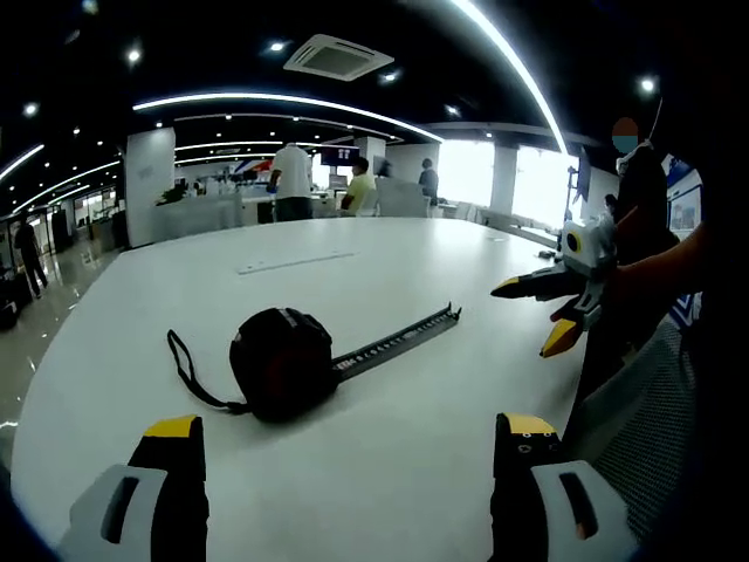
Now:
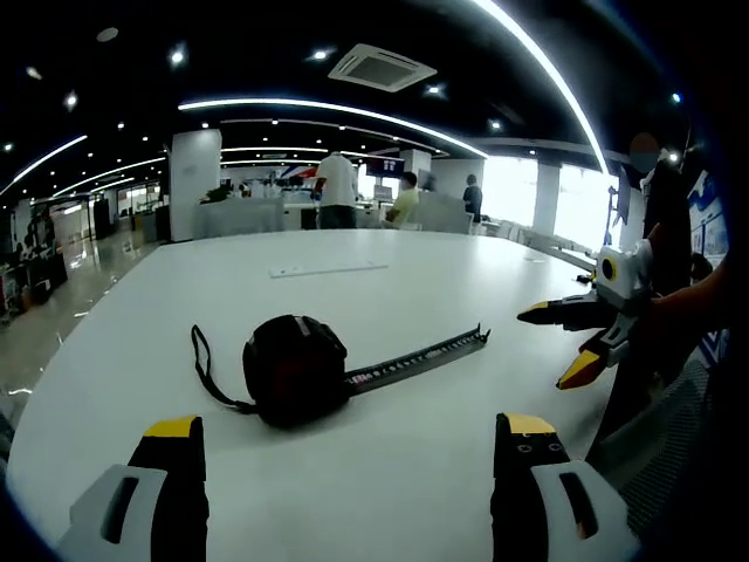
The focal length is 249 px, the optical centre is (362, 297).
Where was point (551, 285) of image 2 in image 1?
[514, 261]
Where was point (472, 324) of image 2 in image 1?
[443, 304]
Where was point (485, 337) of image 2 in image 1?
[456, 315]
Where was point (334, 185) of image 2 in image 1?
[289, 177]
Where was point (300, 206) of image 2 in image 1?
[256, 200]
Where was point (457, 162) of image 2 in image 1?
[411, 147]
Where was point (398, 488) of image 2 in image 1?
[401, 465]
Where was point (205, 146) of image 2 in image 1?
[159, 146]
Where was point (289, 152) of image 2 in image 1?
[243, 147]
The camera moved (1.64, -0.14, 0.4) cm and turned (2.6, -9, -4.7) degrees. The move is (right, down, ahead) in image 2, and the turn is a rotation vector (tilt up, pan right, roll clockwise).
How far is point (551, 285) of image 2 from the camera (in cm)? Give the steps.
Match in image 1: (514, 261)
Lens distortion: too large to triangulate
Depth ≈ 64.3 cm
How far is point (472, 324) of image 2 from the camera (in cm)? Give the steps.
Match in image 1: (443, 304)
Lens distortion: too large to triangulate
Depth ≈ 37.5 cm
